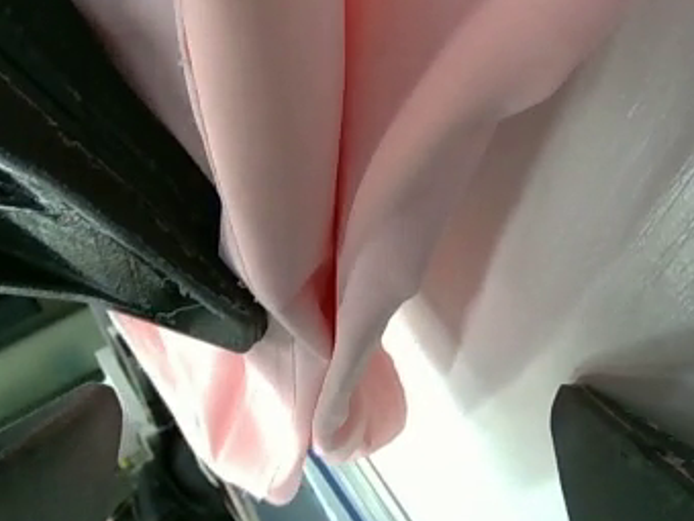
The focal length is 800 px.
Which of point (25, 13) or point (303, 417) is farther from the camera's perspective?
point (303, 417)

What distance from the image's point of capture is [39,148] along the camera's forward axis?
0.321ft

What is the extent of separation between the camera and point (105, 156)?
4.09 inches

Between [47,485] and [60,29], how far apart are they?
0.062 meters

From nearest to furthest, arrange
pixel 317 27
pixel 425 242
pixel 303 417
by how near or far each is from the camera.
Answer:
pixel 317 27, pixel 425 242, pixel 303 417

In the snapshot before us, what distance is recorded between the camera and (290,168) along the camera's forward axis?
0.314ft

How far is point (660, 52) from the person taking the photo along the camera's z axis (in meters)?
0.090

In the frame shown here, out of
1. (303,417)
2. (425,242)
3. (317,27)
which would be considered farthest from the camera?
(303,417)

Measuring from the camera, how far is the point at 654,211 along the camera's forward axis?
0.103 meters

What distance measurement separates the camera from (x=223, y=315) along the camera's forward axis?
0.119 m

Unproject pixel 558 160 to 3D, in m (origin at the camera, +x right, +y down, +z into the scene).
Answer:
(0.030, -0.014, 0.115)

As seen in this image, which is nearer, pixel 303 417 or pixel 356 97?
pixel 356 97

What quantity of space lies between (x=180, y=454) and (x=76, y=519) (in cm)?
95.4

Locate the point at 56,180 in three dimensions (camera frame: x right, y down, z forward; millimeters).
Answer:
(-36, -10, 99)

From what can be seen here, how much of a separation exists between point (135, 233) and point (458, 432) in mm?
122

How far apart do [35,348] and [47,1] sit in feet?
18.391

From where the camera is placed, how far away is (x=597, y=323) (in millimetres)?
127

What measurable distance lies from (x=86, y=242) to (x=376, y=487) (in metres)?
0.221

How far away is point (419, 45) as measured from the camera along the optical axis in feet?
0.291

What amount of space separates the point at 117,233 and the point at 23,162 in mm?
15

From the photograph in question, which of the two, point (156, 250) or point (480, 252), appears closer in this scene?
point (156, 250)

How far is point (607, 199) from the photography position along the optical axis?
110 mm

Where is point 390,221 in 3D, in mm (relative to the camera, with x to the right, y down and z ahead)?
(6, -5, 102)
